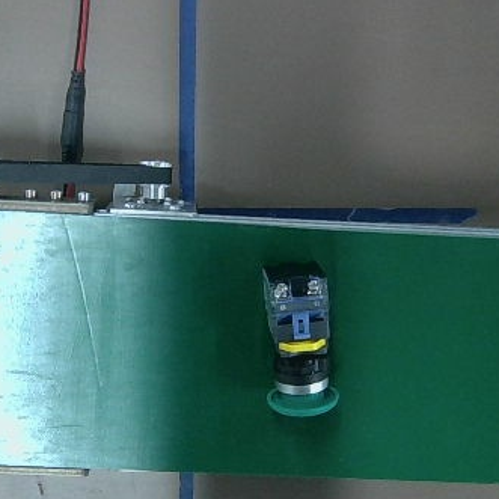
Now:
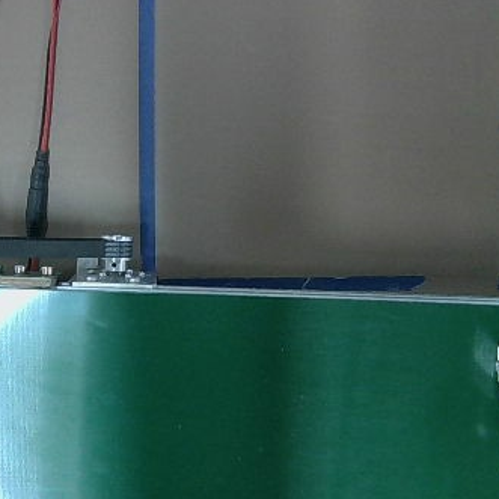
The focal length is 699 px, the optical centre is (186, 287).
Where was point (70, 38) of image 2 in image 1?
out of view
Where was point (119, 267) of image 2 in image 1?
[158, 195]
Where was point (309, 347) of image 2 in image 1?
[355, 280]
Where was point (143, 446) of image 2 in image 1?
[181, 378]
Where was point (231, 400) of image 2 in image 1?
[271, 333]
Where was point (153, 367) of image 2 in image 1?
[191, 298]
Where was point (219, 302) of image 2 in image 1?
[262, 231]
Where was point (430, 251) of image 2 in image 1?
[484, 181]
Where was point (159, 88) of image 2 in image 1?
[201, 3]
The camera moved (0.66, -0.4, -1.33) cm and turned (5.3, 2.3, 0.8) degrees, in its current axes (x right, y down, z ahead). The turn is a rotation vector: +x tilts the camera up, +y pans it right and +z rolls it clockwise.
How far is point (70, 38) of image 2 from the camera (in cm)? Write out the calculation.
Same point in image 1: out of view, so can't triangulate
Depth ≈ 43.6 cm
